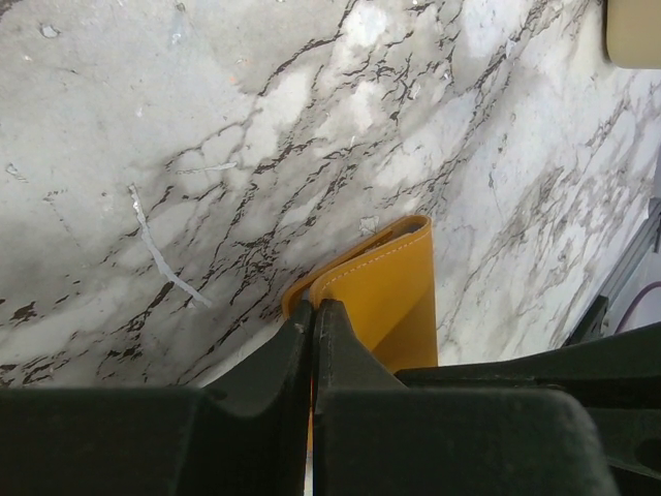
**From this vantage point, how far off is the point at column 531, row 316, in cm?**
35.2

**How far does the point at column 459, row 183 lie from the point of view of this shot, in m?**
0.219

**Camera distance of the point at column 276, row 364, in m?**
0.089

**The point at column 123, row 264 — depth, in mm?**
114

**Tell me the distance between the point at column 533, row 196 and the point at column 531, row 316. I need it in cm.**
11.1

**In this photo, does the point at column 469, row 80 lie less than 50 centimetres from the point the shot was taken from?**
yes

